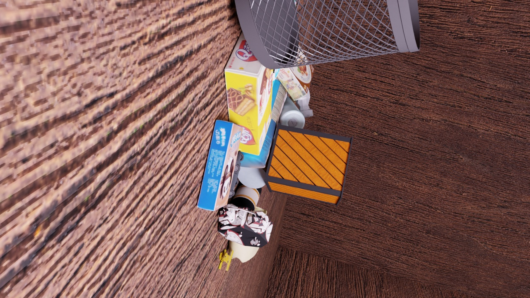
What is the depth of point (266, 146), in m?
0.854
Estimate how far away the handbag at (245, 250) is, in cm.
100.3
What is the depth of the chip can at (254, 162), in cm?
98.7
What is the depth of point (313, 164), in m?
0.838
